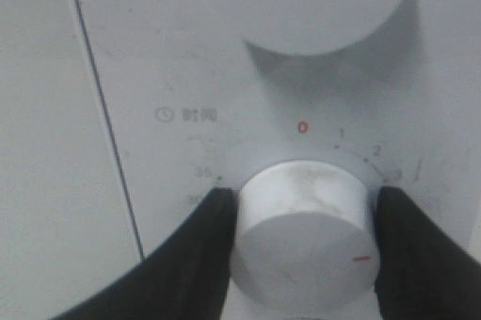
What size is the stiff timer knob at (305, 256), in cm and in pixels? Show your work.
Actual size ≈ 3.8 cm
Edges: (299, 312), (317, 162)
Size in pixels = √((317 − 299)² + (312 − 162)²) = 151 px
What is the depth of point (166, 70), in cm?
10.4
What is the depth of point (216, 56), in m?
0.10
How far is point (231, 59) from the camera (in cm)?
10.3
